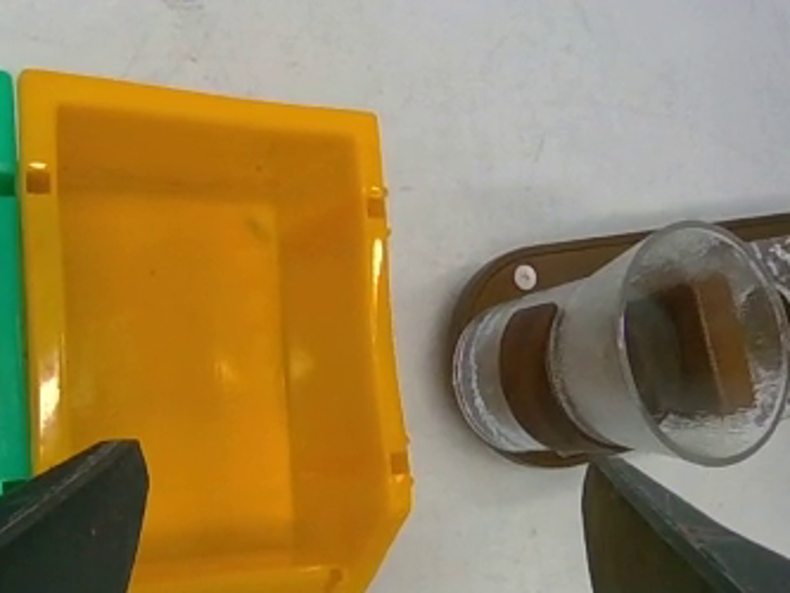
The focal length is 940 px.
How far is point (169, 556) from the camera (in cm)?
34.8
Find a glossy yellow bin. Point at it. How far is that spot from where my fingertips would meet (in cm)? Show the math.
Where the fingertips would meet: pixel (359, 469), depth ≈ 14.9 cm
Glossy yellow bin: pixel (202, 233), depth ≈ 37.1 cm
Forward = object depth − fingertip depth = 37.1 − 14.9 = 22.2 cm
Right of the fingertips ≈ -7.0 cm
Down from the fingertips ≈ -6.8 cm
Total distance = √(forward² + right² + down²) = √(22.2² + (-7.0)² + (-6.8)²) = 24.3 cm
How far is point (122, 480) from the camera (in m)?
0.141
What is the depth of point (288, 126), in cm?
30.9
